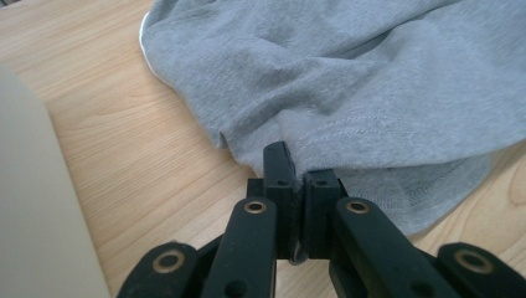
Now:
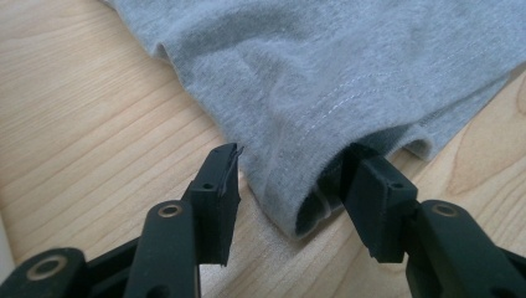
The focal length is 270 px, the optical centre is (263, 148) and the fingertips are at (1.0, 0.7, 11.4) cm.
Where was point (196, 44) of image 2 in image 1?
[244, 126]
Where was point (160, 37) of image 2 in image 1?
[220, 128]
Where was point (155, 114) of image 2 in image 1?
[215, 190]
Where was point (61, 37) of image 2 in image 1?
[134, 115]
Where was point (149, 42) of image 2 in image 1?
[216, 136]
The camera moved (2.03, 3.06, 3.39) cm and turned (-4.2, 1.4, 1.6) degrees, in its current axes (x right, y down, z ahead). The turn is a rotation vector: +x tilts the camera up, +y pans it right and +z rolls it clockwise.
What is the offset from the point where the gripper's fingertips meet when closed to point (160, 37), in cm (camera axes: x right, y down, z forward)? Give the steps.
Match in image 1: (220, 128)
Lens distortion: small
Without the rotation = (220, 128) rotated by (4.2, -1.4, -1.6) degrees = (212, 109)
Shift in y = 109 - 37 = 72 px
Pixels from centre = 109 - 148 = -39 px
Depth = (focal length * move down - pixels from centre * move ahead) / shift = (270 * 3.06 - (-39) * 3.39) / 72 = (826.2 - (-132.21)) / 72 = 958.41 / 72 = 13.3 cm
Right of the camera = (x - centre x) * depth / focal length = (160 - 263) * 13.3 / 270 = -5.1 cm
Down from the camera = (y - centre y) * depth / focal length = (37 - 148) * 13.3 / 270 = -5.5 cm
Offset = (right, down, depth) - fingertips = (-5.1, -5.5, 13.3) - (1.0, 0.7, 11.4) = (-6.1, -6.2, 1.9) cm
Between the fingers? no
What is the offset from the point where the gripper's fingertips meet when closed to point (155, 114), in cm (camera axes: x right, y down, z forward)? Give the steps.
Match in image 1: (215, 190)
Lens distortion: small
Without the rotation = (215, 190) rotated by (4.2, -1.4, -1.6) degrees = (210, 171)
Shift in y = 171 - 114 = 57 px
Pixels from centre = 171 - 148 = 23 px
Depth = (focal length * move down - pixels from centre * move ahead) / shift = (270 * 3.06 - 23 * 3.39) / 57 = (826.2 - 77.97) / 57 = 748.23 / 57 = 13.1 cm
Right of the camera = (x - centre x) * depth / focal length = (155 - 263) * 13.1 / 270 = -5.2 cm
Down from the camera = (y - centre y) * depth / focal length = (114 - 148) * 13.1 / 270 = -1.6 cm
Offset = (right, down, depth) - fingertips = (-5.2, -1.6, 13.1) - (1.0, 0.7, 11.4) = (-6.2, -2.3, 1.7) cm
Between the fingers? no
